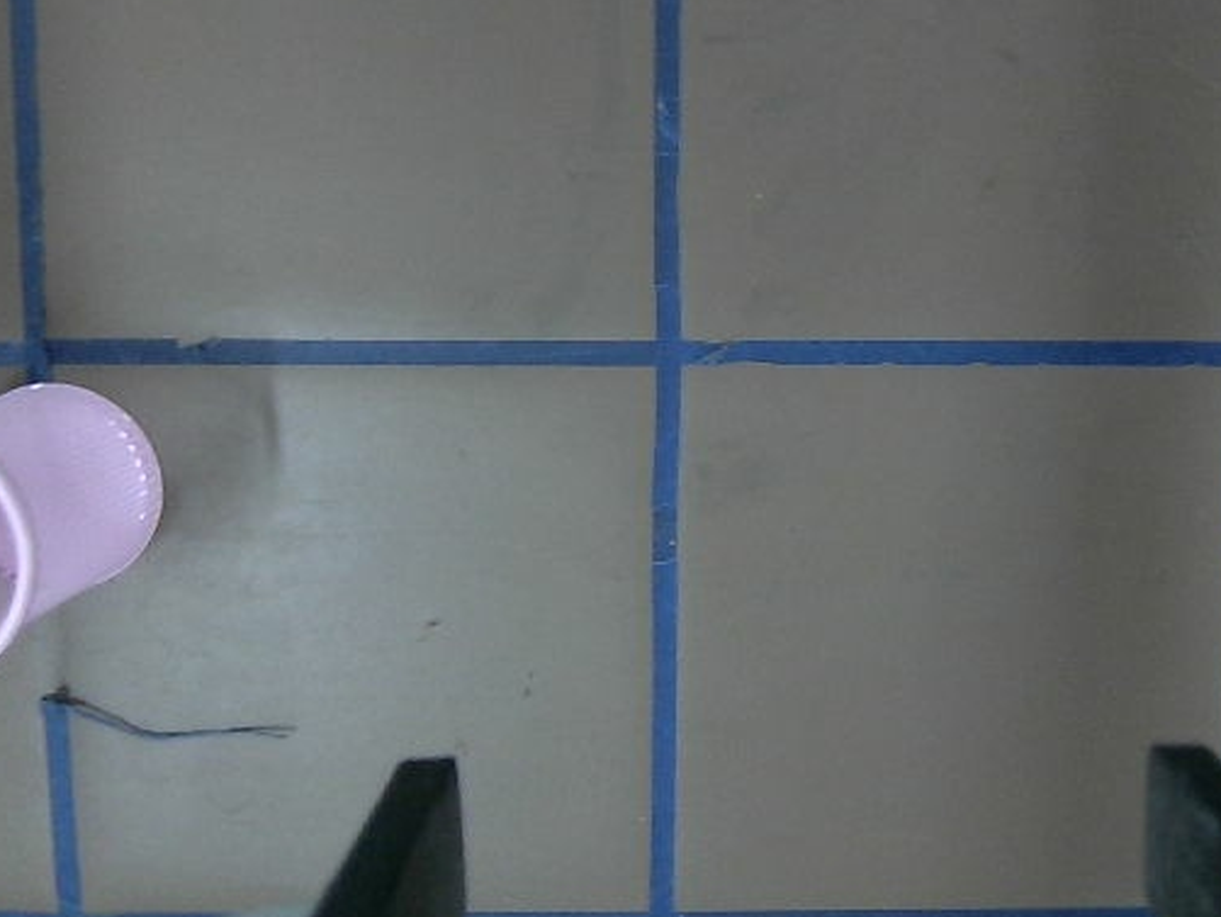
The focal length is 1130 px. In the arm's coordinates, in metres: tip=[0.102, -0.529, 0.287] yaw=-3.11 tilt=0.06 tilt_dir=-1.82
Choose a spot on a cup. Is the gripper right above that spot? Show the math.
Cup: at (44, 477)
Going straight down, the gripper lands at: (733, 476)
Gap right in the picture ≈ -0.230 m
Gap up in the picture ≈ 0.015 m
Picture right, in the arm's axes = (cos(yaw), sin(yaw)) = (cos(-3.11), sin(-3.11)) = (-1.000, -0.032)
Picture up, in the arm's axes = (-sin(yaw), cos(yaw)) = (0.032, -1.000)
Move = gap right * picture right + gap up * picture up = -0.230 * (-1.000, -0.032) + 0.015 * (0.032, -1.000) = (0.230, -0.008) m
Target = tip + move = (0.102, -0.529) + (0.230, -0.008) = (0.332, -0.537) m
Distance to move = sqrt(0.230^2 + (-0.008)^2) = 0.230 m
Lined up (within 0.02 m)? 0.230 >= 0.02, so no
